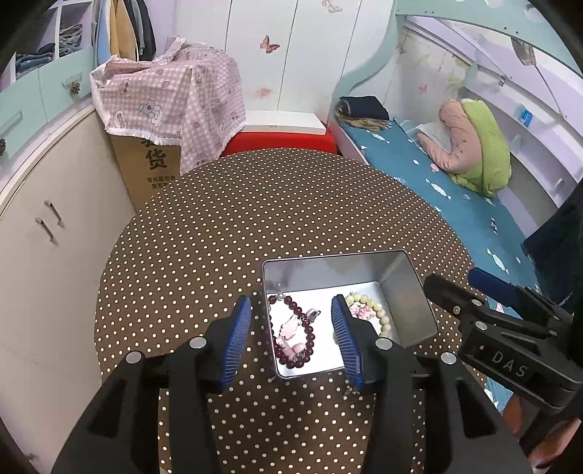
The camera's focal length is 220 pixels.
Prompt: Which of pixel column 263, row 436 and pixel column 164, row 91 is at the greater distance from the camera?
Response: Pixel column 164, row 91 is the more distant one.

Prompt: How far into the scene is pixel column 415, row 216, counting from the camera? No need to be exact.
Response: 355 mm.

Prompt: Pixel column 256, row 168 and pixel column 262, row 82: which is further from the camera?
Response: Pixel column 262, row 82 is more distant.

Prompt: From the camera, how far is pixel column 296, row 371? No need to be exact.
Response: Roughly 188 mm.

Prompt: Quick one: depth of pixel column 290, row 285? No need to be exact.
Response: It's 224 mm away.

Prompt: Give me the direct distance from pixel column 296, row 371 to pixel column 262, row 82. No need to be exact.
Response: Roughly 1596 mm.

Prompt: Q: distance between pixel column 263, row 436 and pixel column 256, row 168? No need to be exact.
Response: About 378 mm apart.

